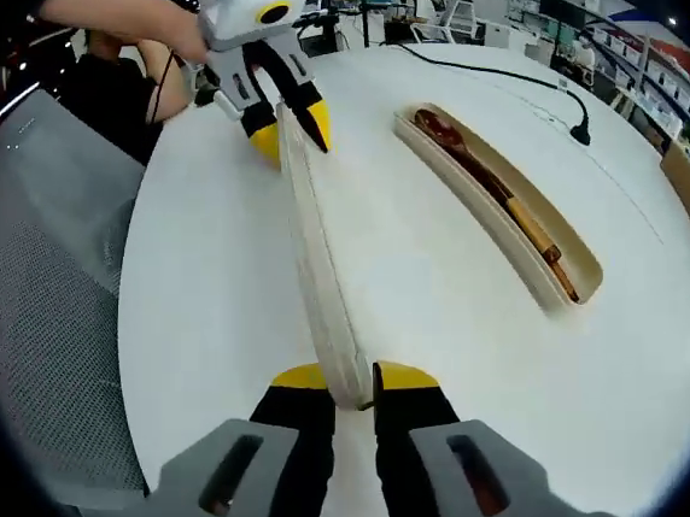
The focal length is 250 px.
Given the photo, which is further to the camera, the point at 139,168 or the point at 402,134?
the point at 139,168

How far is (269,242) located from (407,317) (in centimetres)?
10.7

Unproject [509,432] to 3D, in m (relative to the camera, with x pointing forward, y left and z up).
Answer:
(0.095, -0.091, -0.098)

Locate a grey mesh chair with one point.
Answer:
(34,270)

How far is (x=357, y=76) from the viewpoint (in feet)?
1.144

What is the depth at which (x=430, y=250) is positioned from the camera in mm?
160

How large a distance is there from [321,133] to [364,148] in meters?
0.044

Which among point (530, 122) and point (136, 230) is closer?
point (136, 230)

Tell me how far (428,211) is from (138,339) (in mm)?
246

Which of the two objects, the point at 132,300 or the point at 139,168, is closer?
the point at 132,300

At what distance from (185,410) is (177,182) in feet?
0.792

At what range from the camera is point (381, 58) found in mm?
414

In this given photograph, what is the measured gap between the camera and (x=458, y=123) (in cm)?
20.0

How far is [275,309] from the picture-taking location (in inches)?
5.92

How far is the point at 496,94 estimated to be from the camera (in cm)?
29.5

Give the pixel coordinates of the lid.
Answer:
(311, 245)

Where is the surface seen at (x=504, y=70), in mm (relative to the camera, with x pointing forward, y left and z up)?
(388, -379, 441)

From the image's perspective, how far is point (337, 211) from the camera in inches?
7.32

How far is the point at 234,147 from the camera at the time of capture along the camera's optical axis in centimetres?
26.0
